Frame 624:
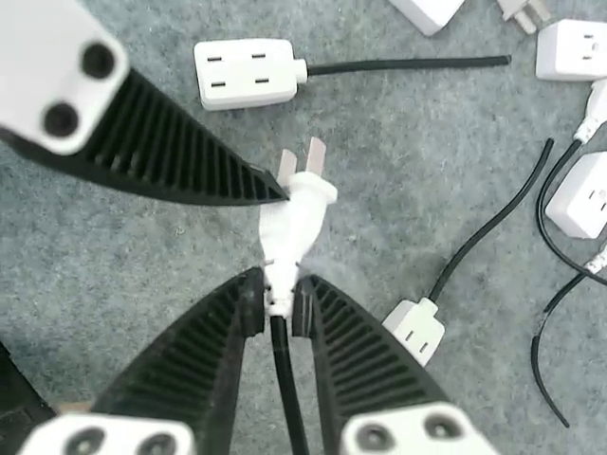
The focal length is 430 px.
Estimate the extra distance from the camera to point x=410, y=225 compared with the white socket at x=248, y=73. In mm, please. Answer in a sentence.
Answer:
Subtracting the depth of the white socket at x=248, y=73 from that of point x=410, y=225 gives 42 millimetres.
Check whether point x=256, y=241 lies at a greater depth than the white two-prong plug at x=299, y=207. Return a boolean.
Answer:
True
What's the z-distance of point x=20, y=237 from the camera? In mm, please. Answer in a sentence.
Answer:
Measured from the camera, point x=20, y=237 is 223 millimetres away.
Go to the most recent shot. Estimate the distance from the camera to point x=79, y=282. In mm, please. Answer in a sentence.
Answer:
Point x=79, y=282 is at a depth of 230 millimetres.
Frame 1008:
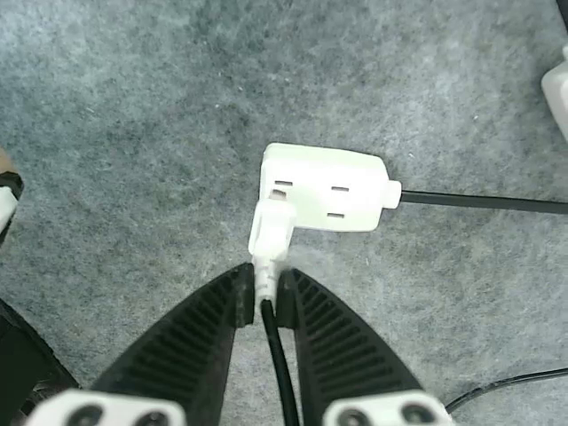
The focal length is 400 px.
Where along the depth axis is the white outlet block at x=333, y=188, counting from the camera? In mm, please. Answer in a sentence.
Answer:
The camera depth at the white outlet block at x=333, y=188 is 153 millimetres.
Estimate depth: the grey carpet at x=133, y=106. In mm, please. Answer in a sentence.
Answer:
The grey carpet at x=133, y=106 has a depth from the camera of 161 millimetres.
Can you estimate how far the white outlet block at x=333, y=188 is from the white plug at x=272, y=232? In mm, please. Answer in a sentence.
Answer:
The Euclidean distance from the white plug at x=272, y=232 to the white outlet block at x=333, y=188 measures 31 millimetres.
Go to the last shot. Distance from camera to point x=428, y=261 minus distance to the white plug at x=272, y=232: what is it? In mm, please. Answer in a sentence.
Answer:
Point x=428, y=261 is farther from the camera than the white plug at x=272, y=232 by 53 millimetres.
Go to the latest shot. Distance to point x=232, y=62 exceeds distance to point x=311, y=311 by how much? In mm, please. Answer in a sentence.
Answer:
How much farther point x=232, y=62 is than point x=311, y=311 from the camera: 42 millimetres.
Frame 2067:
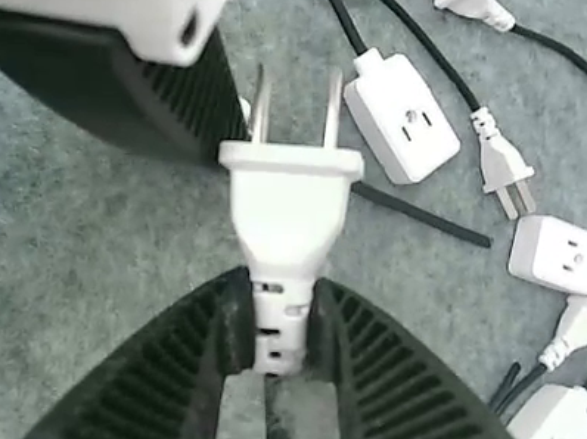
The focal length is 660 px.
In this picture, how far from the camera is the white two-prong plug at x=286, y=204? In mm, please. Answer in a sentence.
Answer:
The image puts the white two-prong plug at x=286, y=204 at a depth of 116 millimetres.
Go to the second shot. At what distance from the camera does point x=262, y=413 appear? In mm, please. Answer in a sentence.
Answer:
The depth of point x=262, y=413 is 254 millimetres.
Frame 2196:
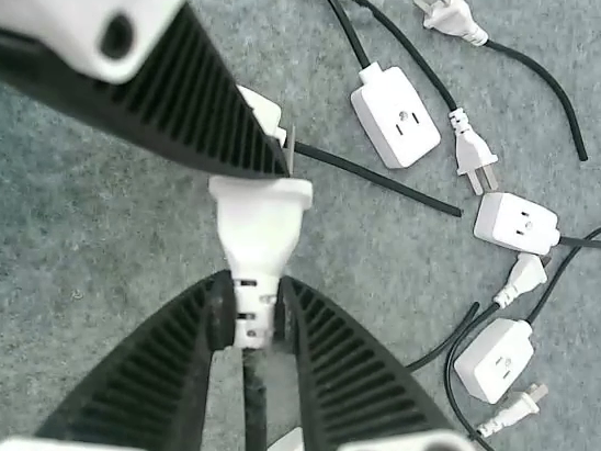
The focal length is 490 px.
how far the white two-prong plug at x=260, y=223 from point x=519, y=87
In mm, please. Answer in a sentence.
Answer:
The distance separating the white two-prong plug at x=260, y=223 and point x=519, y=87 is roughly 275 millimetres.
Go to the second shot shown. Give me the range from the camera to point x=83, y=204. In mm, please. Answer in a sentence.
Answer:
Point x=83, y=204 has a depth from the camera of 184 millimetres.
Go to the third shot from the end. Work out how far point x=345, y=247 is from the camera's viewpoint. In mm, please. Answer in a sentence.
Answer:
From the lens, point x=345, y=247 is about 190 millimetres away.
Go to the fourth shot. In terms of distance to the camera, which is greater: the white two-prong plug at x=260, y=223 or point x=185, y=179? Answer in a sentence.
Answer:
Ranking the white two-prong plug at x=260, y=223 and point x=185, y=179 by depth, the farther comes out as point x=185, y=179.
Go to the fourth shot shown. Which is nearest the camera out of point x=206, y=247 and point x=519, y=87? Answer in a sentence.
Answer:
Checking point x=206, y=247 against point x=519, y=87, the one with less depth is point x=206, y=247.
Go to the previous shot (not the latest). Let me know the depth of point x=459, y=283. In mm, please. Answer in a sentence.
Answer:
The camera's distance to point x=459, y=283 comes out to 306 millimetres.
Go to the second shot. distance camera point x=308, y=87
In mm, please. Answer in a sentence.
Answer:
From where the picture was taken, point x=308, y=87 is about 155 millimetres away.
